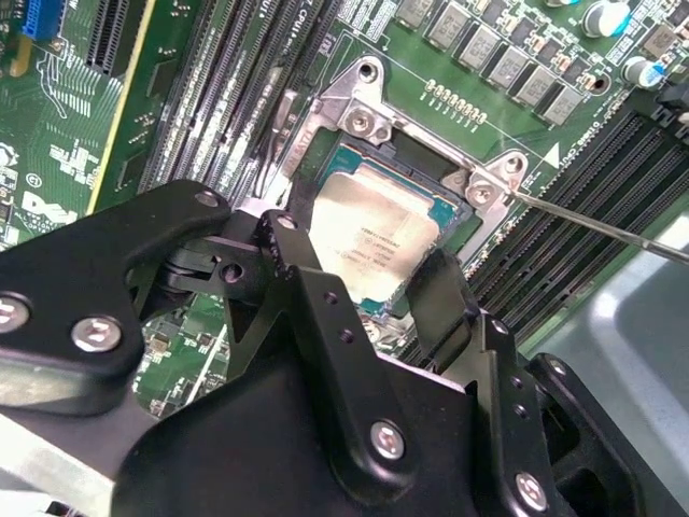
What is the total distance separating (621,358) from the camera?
148 mm

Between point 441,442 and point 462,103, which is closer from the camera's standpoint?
point 441,442

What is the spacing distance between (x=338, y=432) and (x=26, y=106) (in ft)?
0.47

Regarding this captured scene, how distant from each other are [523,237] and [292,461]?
0.398ft

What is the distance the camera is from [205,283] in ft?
0.34

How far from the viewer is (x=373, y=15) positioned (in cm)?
11.9

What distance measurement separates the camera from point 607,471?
8.9 cm

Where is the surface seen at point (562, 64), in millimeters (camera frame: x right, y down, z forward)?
(64, -56, 123)

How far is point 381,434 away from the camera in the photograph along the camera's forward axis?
61mm

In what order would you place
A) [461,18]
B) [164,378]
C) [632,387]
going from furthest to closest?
[164,378]
[632,387]
[461,18]

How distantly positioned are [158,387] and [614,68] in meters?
0.22

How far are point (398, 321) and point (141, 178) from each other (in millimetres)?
108

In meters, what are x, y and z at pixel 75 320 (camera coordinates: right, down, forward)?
(-0.038, 0.009, 0.060)

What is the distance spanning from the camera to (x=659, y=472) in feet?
0.40

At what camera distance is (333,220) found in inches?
5.68

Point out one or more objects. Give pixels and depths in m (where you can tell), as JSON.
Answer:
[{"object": "cpu", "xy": [376, 237], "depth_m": 0.147}, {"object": "thin metal lever", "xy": [603, 226]}]

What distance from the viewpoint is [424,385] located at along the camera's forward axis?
86 mm

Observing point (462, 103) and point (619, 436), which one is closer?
point (619, 436)
